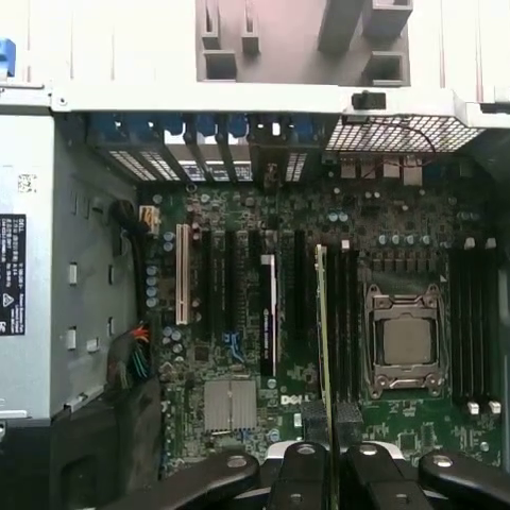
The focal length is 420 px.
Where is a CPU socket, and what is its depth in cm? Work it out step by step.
Location: (402, 323)
Edge pixels: (401, 295), (408, 388)
Size in pixels = sqrt((408 - 401)^2 + (388 - 295)^2) = 93 px
Real size ≈ 8.3 cm
Depth = focal length * real size / size in pixels = 420 * 8.3 / 93 = 37.5 cm
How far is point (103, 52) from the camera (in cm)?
39.2
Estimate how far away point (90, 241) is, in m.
0.275
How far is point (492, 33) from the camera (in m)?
0.428
